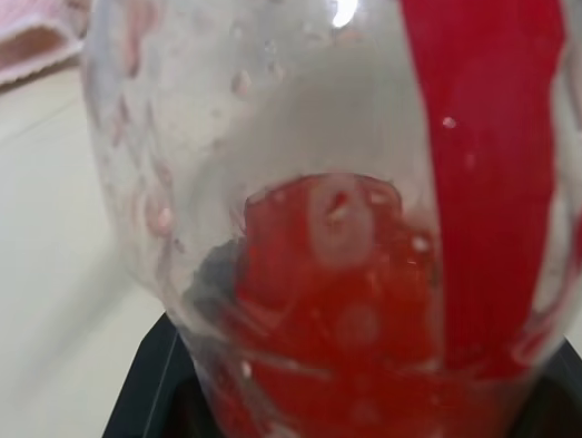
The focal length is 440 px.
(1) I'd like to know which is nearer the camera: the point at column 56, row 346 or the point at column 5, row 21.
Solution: The point at column 56, row 346
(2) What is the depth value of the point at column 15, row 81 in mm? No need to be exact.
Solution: 328 millimetres
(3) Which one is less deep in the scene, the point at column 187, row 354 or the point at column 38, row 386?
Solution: The point at column 187, row 354
